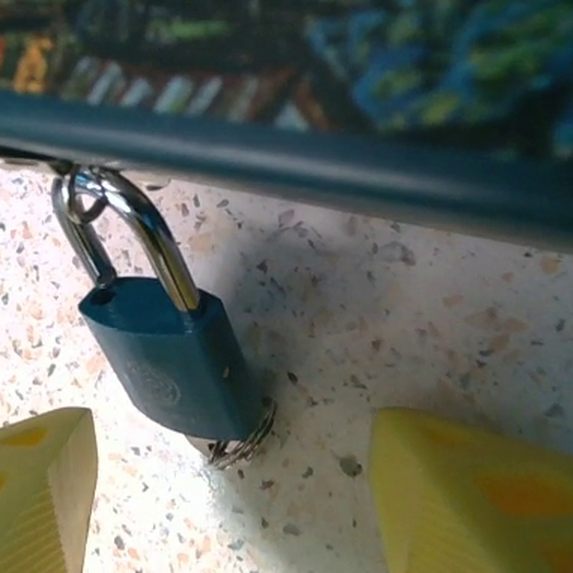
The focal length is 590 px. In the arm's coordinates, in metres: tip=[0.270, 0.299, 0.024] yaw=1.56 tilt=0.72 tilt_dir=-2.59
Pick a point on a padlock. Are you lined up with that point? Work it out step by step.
Padlock: at (169, 355)
Spot straight below the gripper: (234, 435)
Error right in the picture ≈ -0.004 m
Error up in the picture ≈ 0.014 m
Picture right, in the arm's axes = (cos(yaw), sin(yaw)) = (cos(1.56), sin(1.56)) = (0.011, 1.000)
Picture up, in the arm's axes = (-sin(yaw), cos(yaw)) = (-1.000, 0.011)
Move = error right * picture right + error up * picture up = -0.004 * (0.011, 1.000) + 0.014 * (-1.000, 0.011) = (-0.014, -0.004) m
New position = tip + move = (0.270, 0.299) + (-0.014, -0.004) = (0.256, 0.295) m
Length of the move = sqrt((-0.014)^2 + (-0.004)^2) = 0.015 m
Lined up (within 0.02 m)? 0.015 < 0.02, so yes
